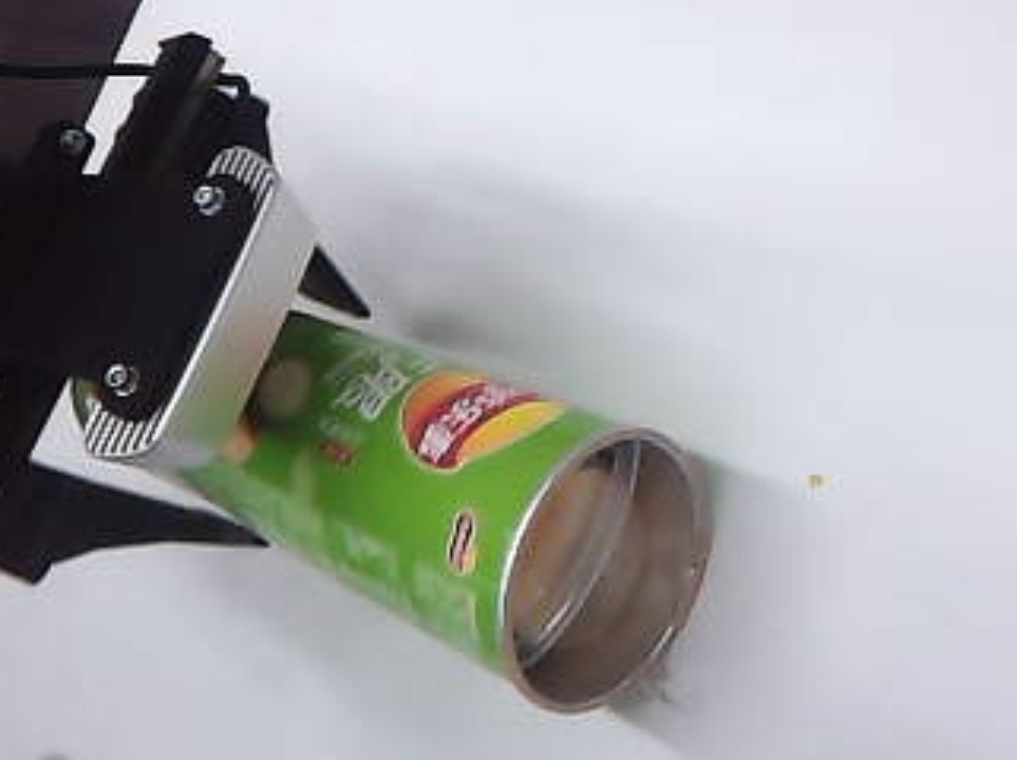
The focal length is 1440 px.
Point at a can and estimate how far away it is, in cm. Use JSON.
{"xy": [533, 530], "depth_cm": 32.8}
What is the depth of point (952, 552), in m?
0.329
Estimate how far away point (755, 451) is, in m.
0.373
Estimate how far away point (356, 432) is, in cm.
34.2
